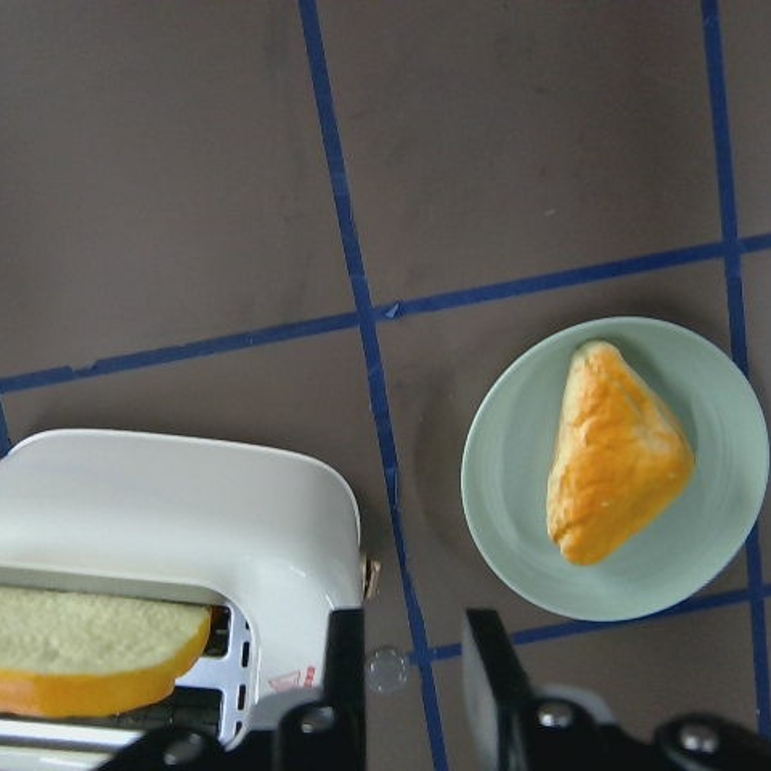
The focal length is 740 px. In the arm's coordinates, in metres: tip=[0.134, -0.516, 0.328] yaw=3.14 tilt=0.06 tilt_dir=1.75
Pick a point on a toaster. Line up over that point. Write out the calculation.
Toaster: pixel (235, 529)
Where the gripper would land: (372, 397)
Gap right in the image: about -0.069 m
Gap up in the image: about -0.034 m
Image right, in the arm's axes = (cos(yaw), sin(yaw)) = (cos(3.14), sin(3.14)) = (-1.000, 0.002)
Image up, in the arm's axes = (-sin(yaw), cos(yaw)) = (-0.002, -1.000)
Move = gap right * image right + gap up * image up = -0.069 * (-1.000, 0.002) + (-0.034) * (-0.002, -1.000) = (0.069, 0.034) m
New position = tip + move = (0.134, -0.516) + (0.069, 0.034) = (0.203, -0.482) m
Length of the move = sqrt(0.069^2 + 0.034^2) = 0.077 m
Already lined up (within 0.02 m)? 0.077 >= 0.02, so no
